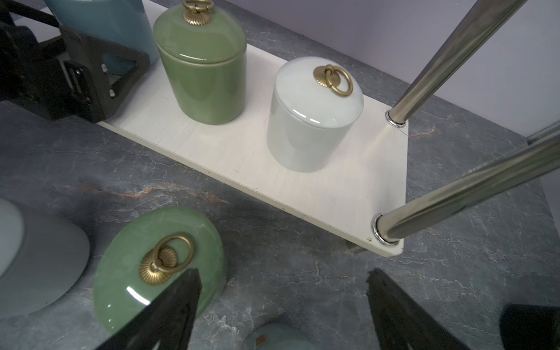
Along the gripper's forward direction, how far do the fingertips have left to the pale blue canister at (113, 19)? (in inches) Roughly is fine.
6 inches

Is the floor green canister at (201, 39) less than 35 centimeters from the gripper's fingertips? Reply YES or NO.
YES

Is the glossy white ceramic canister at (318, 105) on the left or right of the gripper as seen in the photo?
Right

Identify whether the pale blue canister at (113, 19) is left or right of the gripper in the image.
Left

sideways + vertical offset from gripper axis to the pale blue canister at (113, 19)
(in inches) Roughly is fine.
6 inches left, 5 inches up

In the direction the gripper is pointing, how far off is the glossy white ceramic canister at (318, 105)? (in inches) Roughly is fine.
3 inches

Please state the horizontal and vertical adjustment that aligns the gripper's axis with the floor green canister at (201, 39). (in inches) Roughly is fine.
3 inches left, 4 inches up

